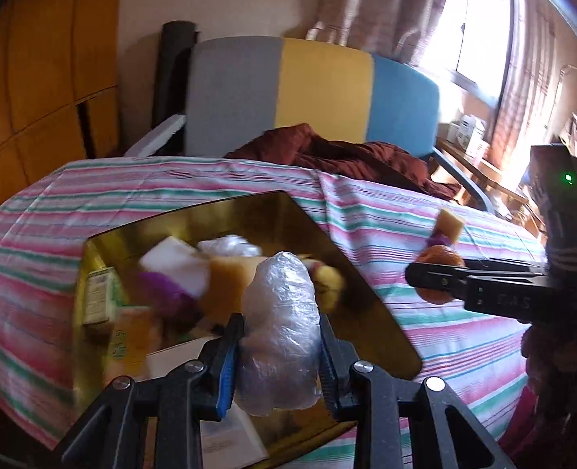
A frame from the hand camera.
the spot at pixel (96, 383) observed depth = 139 millimetres.
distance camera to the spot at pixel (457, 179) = 849 millimetres.
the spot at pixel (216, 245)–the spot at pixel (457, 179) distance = 1020 millimetres.
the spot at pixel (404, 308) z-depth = 270 millimetres.
